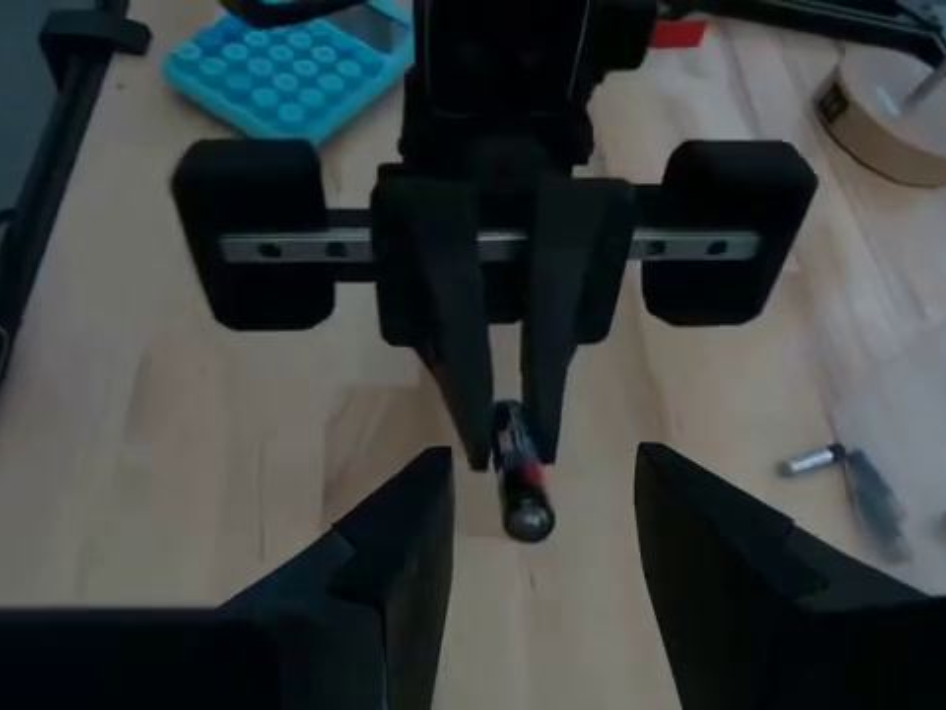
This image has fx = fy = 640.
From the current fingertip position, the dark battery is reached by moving 0.2 centimeters to the left, 0.7 centimeters down and 0.7 centimeters forward.
